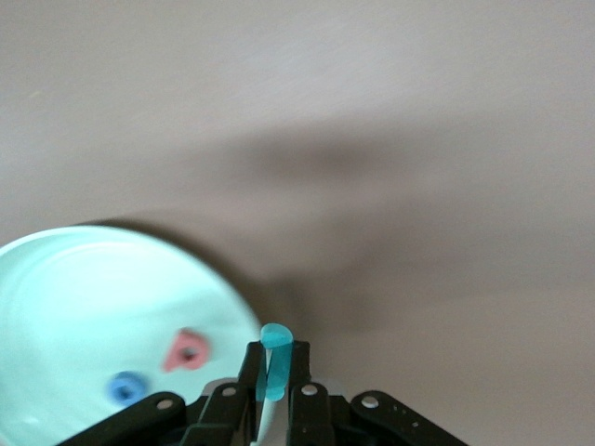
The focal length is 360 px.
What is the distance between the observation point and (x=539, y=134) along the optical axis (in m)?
0.193

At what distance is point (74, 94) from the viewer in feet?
0.647

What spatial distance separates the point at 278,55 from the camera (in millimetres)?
187

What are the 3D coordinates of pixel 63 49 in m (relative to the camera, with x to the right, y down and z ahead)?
(-0.127, -0.095, 0.191)

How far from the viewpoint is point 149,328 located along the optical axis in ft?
0.760

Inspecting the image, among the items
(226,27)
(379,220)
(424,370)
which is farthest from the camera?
(424,370)

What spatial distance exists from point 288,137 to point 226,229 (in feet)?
0.215

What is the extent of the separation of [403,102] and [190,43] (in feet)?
0.382

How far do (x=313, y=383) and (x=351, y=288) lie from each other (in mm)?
107

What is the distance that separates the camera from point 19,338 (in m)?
0.234

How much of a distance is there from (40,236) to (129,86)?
0.095 meters

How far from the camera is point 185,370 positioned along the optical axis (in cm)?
23.9

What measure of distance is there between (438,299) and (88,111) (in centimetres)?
23.3

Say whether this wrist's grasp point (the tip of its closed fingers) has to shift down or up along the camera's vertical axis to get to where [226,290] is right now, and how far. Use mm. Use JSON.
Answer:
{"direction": "up", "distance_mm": 27}

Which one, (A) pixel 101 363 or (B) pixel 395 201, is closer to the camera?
(B) pixel 395 201

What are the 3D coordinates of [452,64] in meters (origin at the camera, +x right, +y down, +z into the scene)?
(0.078, -0.084, 0.185)

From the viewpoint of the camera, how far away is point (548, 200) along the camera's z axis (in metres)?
0.203

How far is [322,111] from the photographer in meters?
0.194

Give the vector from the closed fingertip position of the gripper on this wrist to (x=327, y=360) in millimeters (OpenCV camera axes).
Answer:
(28, 26, 75)

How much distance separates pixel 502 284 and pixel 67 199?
0.881 feet

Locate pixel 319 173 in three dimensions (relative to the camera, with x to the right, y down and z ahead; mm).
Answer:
(11, -30, 204)

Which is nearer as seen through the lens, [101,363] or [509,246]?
[509,246]

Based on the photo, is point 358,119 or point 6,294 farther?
point 6,294

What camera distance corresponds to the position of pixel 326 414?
10.3cm

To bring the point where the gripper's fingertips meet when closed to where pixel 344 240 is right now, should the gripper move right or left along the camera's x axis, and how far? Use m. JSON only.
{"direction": "right", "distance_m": 0.037}

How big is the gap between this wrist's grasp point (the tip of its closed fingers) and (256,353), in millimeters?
21

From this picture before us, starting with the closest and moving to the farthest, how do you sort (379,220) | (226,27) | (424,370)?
(226,27) < (379,220) < (424,370)
